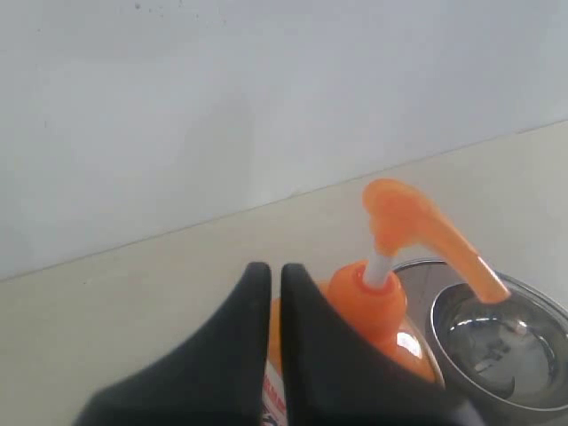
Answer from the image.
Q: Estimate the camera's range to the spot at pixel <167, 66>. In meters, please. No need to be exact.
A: 0.43 meters
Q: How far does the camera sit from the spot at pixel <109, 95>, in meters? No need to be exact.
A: 0.42 meters
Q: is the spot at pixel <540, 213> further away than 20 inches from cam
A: yes
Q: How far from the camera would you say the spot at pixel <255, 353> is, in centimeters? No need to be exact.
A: 7 centimeters
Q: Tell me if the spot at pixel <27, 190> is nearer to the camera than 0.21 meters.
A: no
